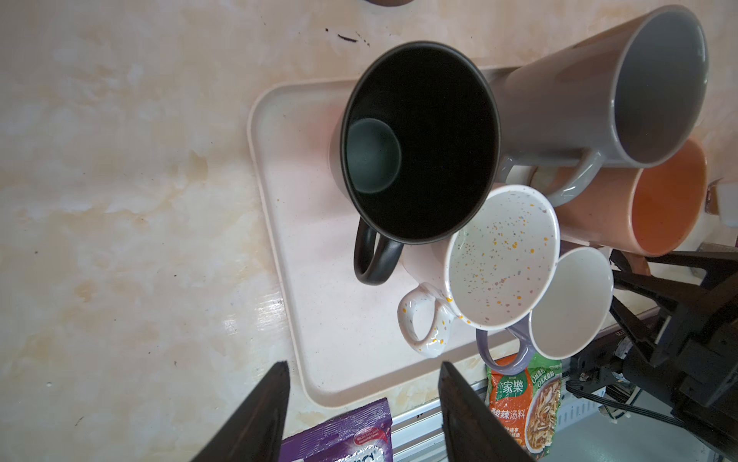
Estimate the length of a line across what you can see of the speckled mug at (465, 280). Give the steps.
Actual size ≈ 12.8 cm
Endpoints: (399, 326), (556, 218)
Apparent size = √((556 - 399)² + (326 - 218)²) = 191 px
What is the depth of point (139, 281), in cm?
19.5
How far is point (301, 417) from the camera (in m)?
0.254
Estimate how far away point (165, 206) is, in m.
0.191
